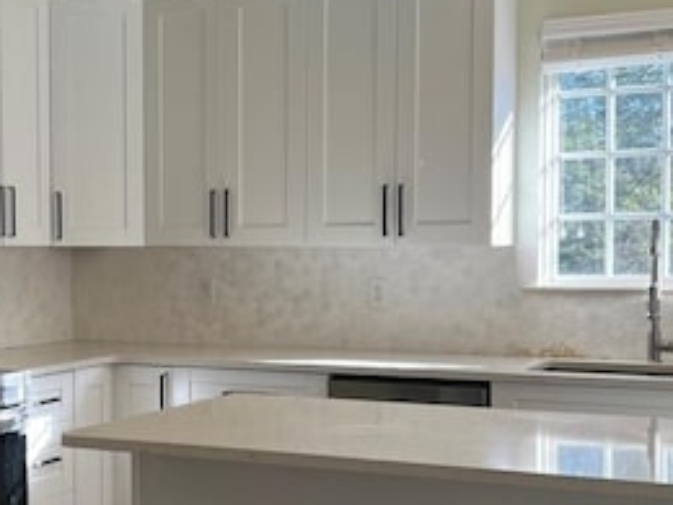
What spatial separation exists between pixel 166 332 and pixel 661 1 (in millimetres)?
2477

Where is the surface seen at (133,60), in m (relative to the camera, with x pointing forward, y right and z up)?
(5.17, -0.86, 0.81)

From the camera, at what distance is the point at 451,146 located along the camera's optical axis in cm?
476

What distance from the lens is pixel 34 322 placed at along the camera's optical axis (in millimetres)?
5454

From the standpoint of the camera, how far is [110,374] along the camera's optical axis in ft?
16.1

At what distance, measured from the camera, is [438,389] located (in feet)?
14.4

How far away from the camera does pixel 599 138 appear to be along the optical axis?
4.91 meters

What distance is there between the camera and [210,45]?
510cm

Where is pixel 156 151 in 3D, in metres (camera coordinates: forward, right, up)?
(5.20, -0.77, 0.43)

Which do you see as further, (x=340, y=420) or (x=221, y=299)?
(x=221, y=299)

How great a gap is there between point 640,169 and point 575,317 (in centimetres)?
61

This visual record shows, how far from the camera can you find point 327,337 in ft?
17.3

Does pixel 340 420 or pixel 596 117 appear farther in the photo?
pixel 596 117

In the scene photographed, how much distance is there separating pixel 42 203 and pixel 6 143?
319mm

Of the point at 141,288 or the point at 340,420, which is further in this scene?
the point at 141,288

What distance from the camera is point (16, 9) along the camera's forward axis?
480 centimetres

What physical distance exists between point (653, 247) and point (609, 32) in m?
0.84

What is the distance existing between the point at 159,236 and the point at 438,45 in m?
1.43

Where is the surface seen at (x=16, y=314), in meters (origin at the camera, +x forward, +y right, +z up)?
(5.32, -1.42, -0.27)

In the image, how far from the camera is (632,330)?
4802mm

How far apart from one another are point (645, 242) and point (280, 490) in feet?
7.90
